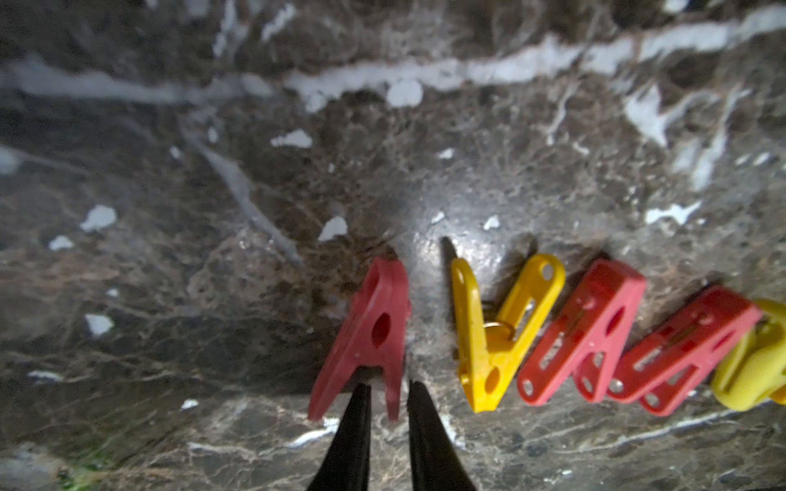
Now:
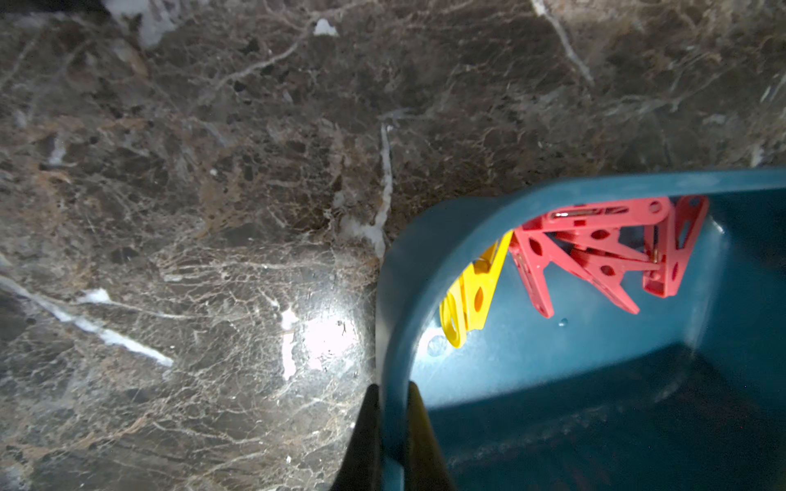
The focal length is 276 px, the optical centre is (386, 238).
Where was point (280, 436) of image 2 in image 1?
out of view
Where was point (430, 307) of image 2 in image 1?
moved
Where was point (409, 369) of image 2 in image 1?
moved
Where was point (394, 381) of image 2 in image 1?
moved
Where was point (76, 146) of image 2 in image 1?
out of view
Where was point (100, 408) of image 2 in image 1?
out of view
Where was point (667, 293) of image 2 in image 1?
out of view
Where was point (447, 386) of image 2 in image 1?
out of view
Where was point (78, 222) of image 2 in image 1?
out of view
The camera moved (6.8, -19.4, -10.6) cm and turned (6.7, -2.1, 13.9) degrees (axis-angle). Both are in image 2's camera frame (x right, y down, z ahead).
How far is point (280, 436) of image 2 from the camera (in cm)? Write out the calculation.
Same point in image 1: out of view, so can't triangulate
Depth: about 15.5 cm
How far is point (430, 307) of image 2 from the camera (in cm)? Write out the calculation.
Same point in image 1: it moved, so can't triangulate
Depth: about 6.7 cm
